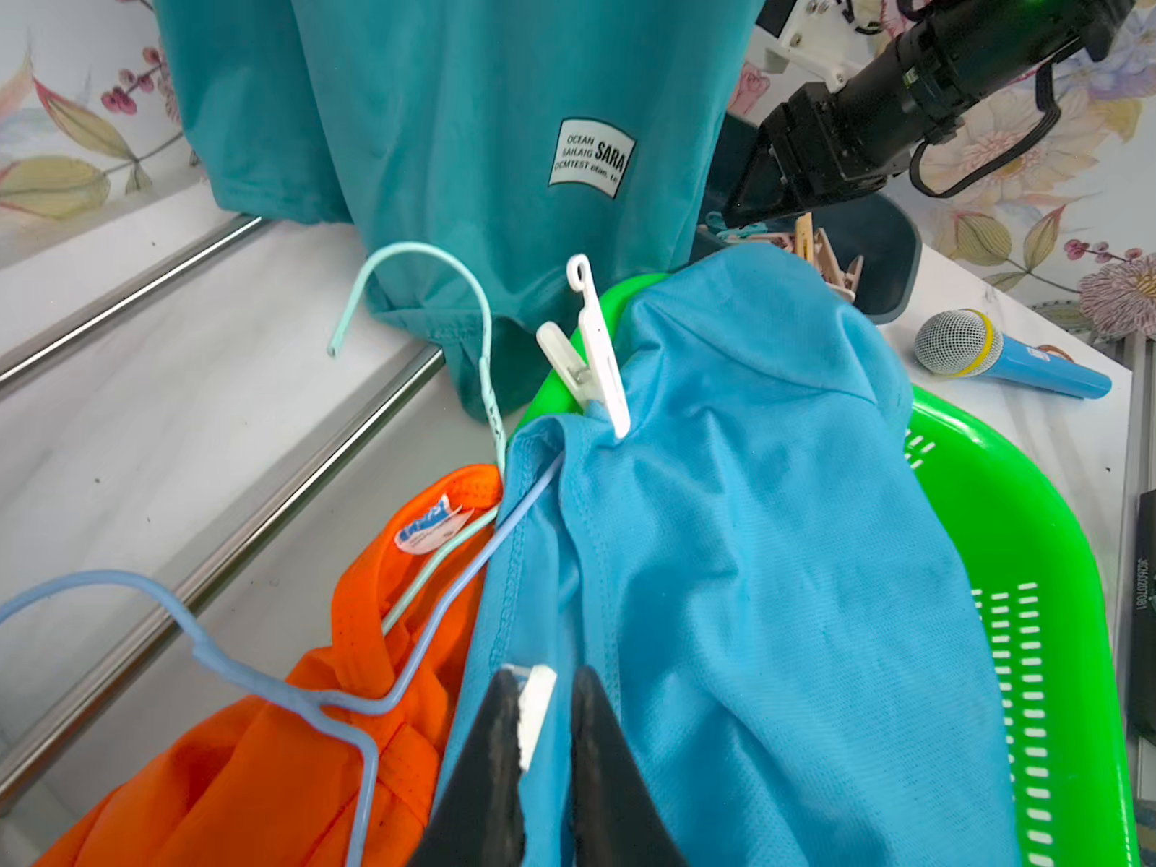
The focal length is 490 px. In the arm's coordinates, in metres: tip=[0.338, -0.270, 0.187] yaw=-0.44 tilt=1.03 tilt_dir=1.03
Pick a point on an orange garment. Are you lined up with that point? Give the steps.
Orange garment: pixel (248, 796)
Going straight down, the gripper lands at: (491, 727)
Error right in the picture: about -0.068 m
Error up in the picture: about -0.018 m
Picture right, in the arm's axes = (cos(yaw), sin(yaw)) = (cos(-0.44), sin(-0.44)) = (0.905, -0.426)
Picture up, in the arm's axes = (-sin(yaw), cos(yaw)) = (0.426, 0.905)
Move = error right * picture right + error up * picture up = -0.068 * (0.905, -0.426) + (-0.018) * (0.426, 0.905) = (-0.069, 0.013) m
Goal = tip + move = (0.338, -0.270) + (-0.069, 0.013) = (0.269, -0.257) m
Length of the move = sqrt((-0.069)^2 + 0.013^2) = 0.070 m
Lined up (within 0.02 m)? 0.070 >= 0.02, so no
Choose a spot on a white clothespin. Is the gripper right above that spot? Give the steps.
White clothespin: pixel (589, 377)
Going straight down, the gripper lands at: (491, 727)
Error right in the picture: about 0.030 m
Error up in the picture: about 0.124 m
Picture right, in the arm's axes = (cos(yaw), sin(yaw)) = (cos(-0.44), sin(-0.44)) = (0.905, -0.426)
Picture up, in the arm's axes = (-sin(yaw), cos(yaw)) = (0.426, 0.905)
Move = error right * picture right + error up * picture up = 0.030 * (0.905, -0.426) + 0.124 * (0.426, 0.905) = (0.080, 0.099) m
Goal = tip + move = (0.338, -0.270) + (0.080, 0.099) = (0.418, -0.171) m
Length of the move = sqrt(0.080^2 + 0.099^2) = 0.127 m
Lined up (within 0.02 m)? 0.127 >= 0.02, so no
